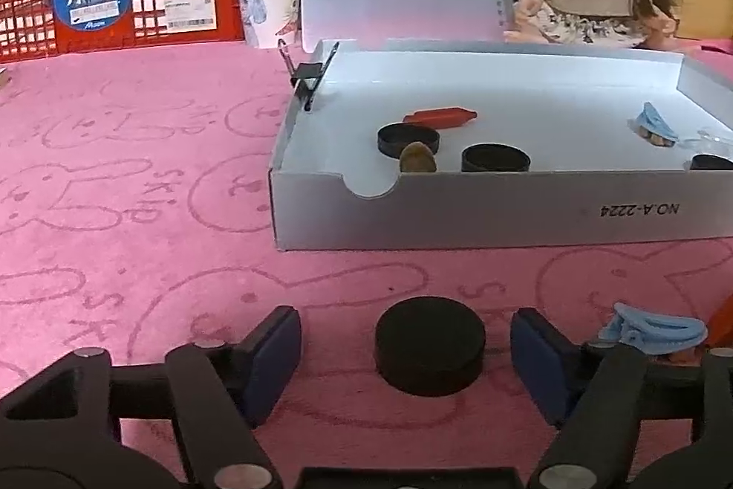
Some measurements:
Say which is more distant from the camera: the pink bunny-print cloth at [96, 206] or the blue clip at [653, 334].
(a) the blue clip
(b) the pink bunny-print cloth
b
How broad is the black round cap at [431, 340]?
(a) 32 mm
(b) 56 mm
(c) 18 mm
a
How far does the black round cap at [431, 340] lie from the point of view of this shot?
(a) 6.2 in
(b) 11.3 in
a
